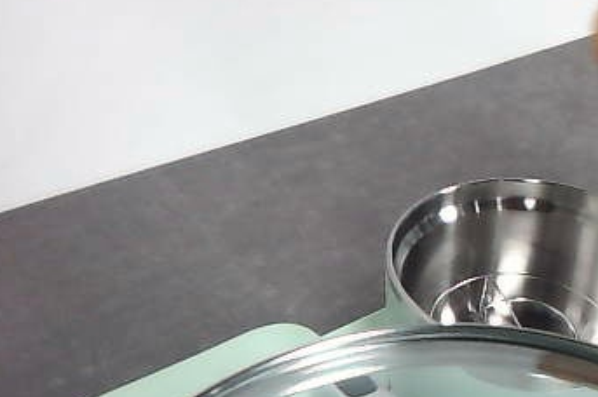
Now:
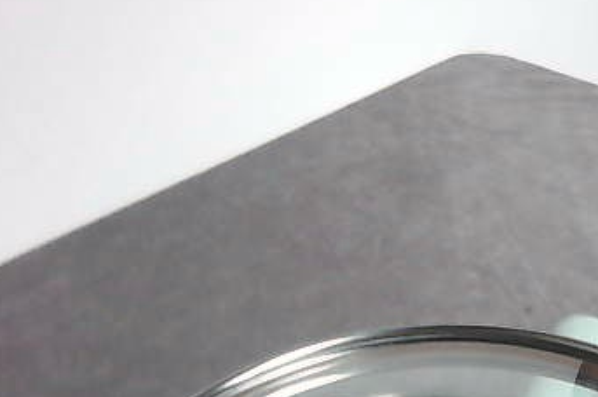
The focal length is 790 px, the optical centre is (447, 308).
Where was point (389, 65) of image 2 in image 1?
[580, 22]
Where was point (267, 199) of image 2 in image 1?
[473, 108]
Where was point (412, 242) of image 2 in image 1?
[570, 150]
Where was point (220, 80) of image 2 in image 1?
[455, 19]
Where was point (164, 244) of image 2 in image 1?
[402, 127]
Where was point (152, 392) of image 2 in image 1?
[389, 209]
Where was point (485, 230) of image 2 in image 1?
out of view
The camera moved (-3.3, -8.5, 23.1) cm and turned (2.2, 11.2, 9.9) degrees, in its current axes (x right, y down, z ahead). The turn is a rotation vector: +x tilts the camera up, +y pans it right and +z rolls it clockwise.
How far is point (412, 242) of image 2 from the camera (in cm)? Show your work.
Match in image 1: (570, 150)
Lens distortion: small
Corrected for the turn = (570, 150) rotated by (-2.2, -11.2, -9.9) degrees = (389, 177)
Parallax in y = 177 - 242 = -65 px
Pixels from centre = 177 - 308 = -131 px
Depth = (focal length * move down - pixels from centre * move ahead) / parallax = (790 * (-8.5) - (-131) * 23.1) / (-65) = (-6715 - (-3026.1)) / (-65) = -3688.9 / (-65) = 56.8 cm
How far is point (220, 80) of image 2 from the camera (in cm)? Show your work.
Match in image 1: (455, 19)
Lens distortion: small
Corrected for the turn = (455, 19) rotated by (-2.2, -11.2, -9.9) degrees = (252, 63)
Parallax in x = 252 - 220 = 32 px
Pixels from centre = 252 - 447 = -195 px
Depth = (focal length * move right - pixels from centre * move ahead) / parallax = (790 * (-3.3) - (-195) * 23.1) / 32 = (-2607 - (-4504.5)) / 32 = 1897.5 / 32 = 59.3 cm
